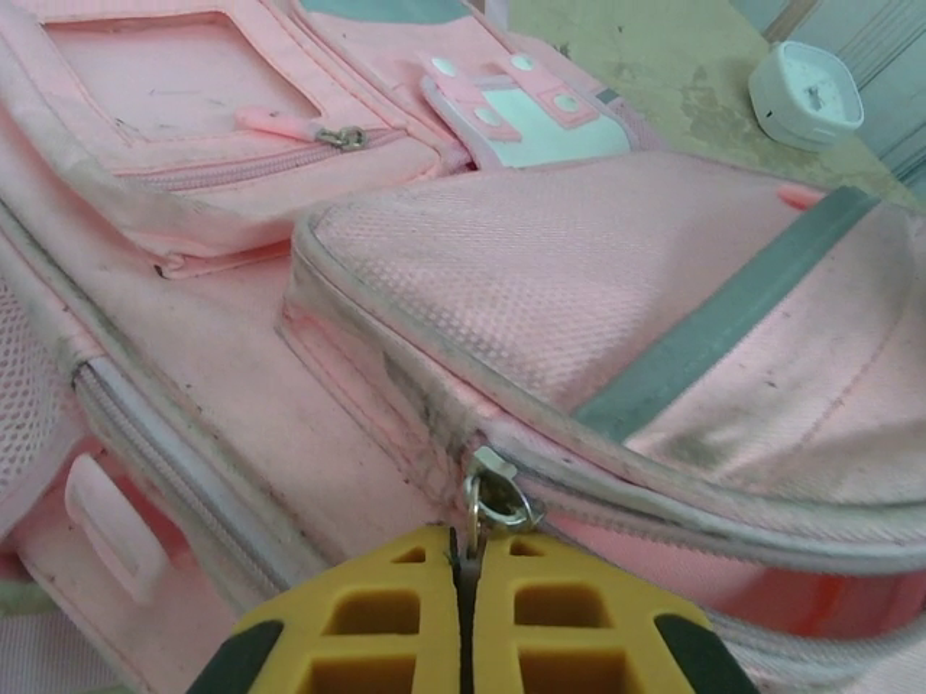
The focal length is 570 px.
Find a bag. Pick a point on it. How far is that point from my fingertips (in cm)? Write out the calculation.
Where the fingertips would meet: at (462, 549), depth: about 9.4 cm
Bag: at (197, 119), depth: about 19.9 cm
Ahead = object depth - fingertip depth = 19.9 - 9.4 = 10.5 cm
Right of the fingertips: about -9.3 cm
Down from the fingertips: about -11.4 cm
Total distance = sqrt(ahead^2 + right^2 + down^2) = sqrt(10.5^2 + (-9.3)^2 + (-11.4)^2) = 18.1 cm
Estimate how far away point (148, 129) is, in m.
0.188
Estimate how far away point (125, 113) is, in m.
0.190
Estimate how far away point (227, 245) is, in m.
0.151
